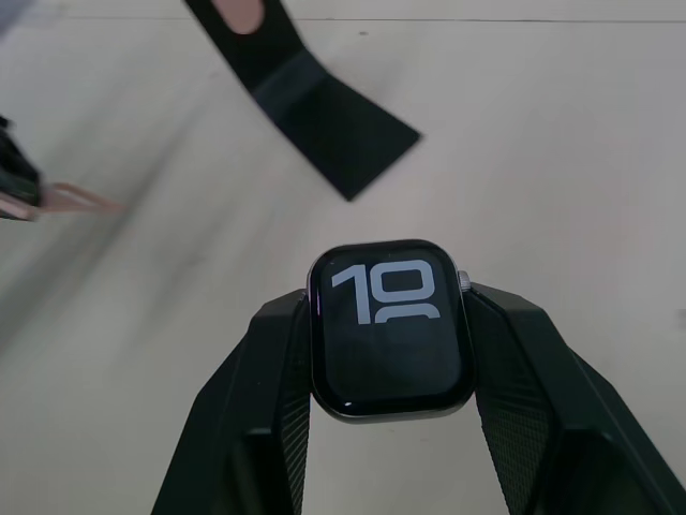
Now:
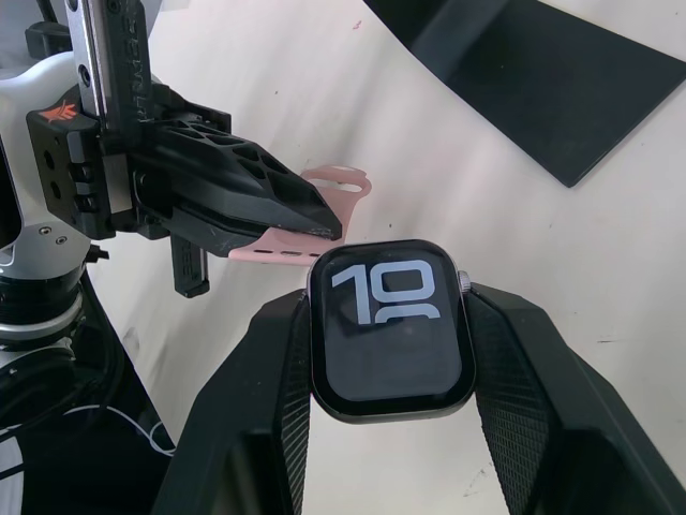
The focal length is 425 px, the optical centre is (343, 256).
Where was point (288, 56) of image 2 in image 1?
[157, 88]
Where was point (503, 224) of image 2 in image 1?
[313, 224]
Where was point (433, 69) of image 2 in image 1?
[277, 111]
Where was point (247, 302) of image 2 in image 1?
[73, 297]
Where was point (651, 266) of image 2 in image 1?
hidden
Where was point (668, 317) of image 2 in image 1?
hidden
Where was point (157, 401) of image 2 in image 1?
out of view
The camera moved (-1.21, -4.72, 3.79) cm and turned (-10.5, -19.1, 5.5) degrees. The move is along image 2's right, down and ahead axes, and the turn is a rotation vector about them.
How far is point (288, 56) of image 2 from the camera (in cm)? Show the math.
Same point in image 1: (157, 88)
Lens distortion: small
With the camera's turn undone = (157, 88) rotated by (10.5, 19.1, -5.5) degrees = (282, 23)
Parallax in y = 23 - 56 = -33 px
Pixels from centre = 23 - 256 = -233 px
Depth = (focal length × move down - pixels from centre × move ahead) / parallax = (425 × (-4.72) - (-233) × 3.79) / (-33) = (-2006 - (-883.07)) / (-33) = -1122.93 / (-33) = 34.0 cm
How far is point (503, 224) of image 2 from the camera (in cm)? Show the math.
Same point in image 1: (313, 224)
Lens distortion: small
With the camera's turn undone = (313, 224) rotated by (10.5, 19.1, -5.5) degrees = (452, 137)
Parallax in y = 137 - 224 = -87 px
Pixels from centre = 137 - 256 = -119 px
Depth = (focal length × move down - pixels from centre × move ahead) / parallax = (425 × (-4.72) - (-119) × 3.79) / (-87) = (-2006 - (-451.01)) / (-87) = -1554.99 / (-87) = 17.9 cm
